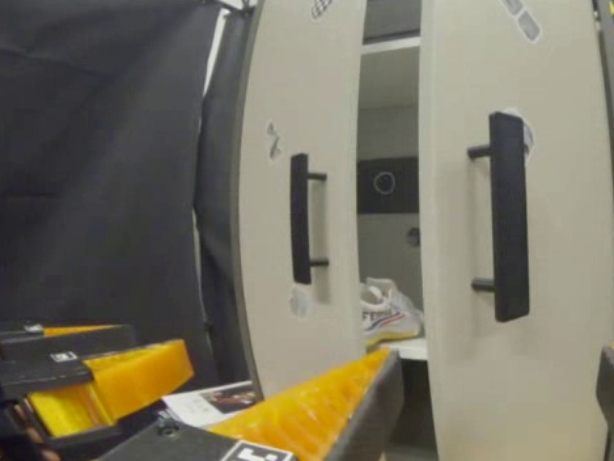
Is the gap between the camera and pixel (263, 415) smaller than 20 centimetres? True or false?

true

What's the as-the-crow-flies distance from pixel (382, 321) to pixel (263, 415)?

around 43.2 centimetres

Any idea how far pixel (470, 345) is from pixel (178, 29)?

around 131.7 centimetres

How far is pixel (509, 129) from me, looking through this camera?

around 23.6 centimetres

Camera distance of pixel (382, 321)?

around 52.7 centimetres

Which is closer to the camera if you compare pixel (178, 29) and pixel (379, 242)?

pixel (379, 242)

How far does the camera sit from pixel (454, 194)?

around 26.6 centimetres

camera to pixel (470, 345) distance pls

around 27.8 centimetres

